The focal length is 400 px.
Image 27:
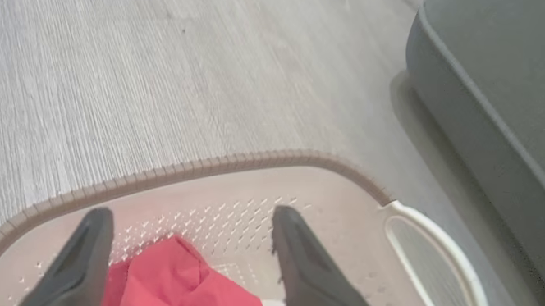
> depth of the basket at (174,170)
270 mm
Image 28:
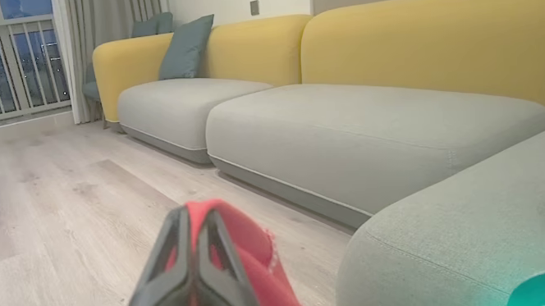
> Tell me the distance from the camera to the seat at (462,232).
623 mm
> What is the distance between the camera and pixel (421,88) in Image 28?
1732 mm
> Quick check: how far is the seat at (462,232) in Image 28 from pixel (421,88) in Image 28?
1212 mm
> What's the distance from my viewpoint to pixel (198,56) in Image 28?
2846 mm
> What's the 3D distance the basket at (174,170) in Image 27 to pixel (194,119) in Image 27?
239 mm
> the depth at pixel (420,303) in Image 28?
602 mm
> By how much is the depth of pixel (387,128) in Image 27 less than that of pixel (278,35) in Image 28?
1701 mm
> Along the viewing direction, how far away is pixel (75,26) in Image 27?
510 mm
